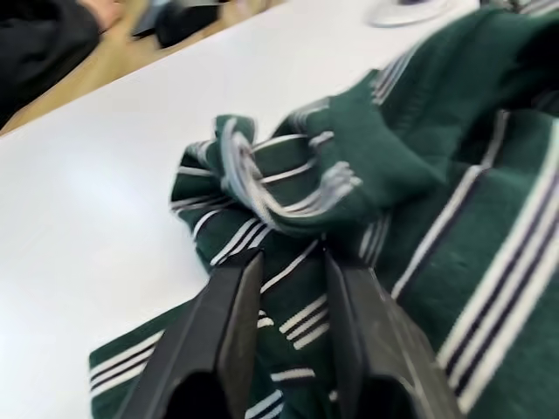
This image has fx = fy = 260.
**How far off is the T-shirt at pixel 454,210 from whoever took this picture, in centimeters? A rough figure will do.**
The camera is 8 centimeters from the T-shirt at pixel 454,210.

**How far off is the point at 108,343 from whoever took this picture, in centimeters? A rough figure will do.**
The point at 108,343 sits about 11 centimeters away.

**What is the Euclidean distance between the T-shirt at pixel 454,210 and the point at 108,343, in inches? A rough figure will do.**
Straight line: 6 inches.

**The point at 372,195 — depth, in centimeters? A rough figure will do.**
Maybe 8 centimeters.

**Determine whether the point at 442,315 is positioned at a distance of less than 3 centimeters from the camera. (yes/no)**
no

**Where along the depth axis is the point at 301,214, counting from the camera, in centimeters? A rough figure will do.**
About 9 centimeters.

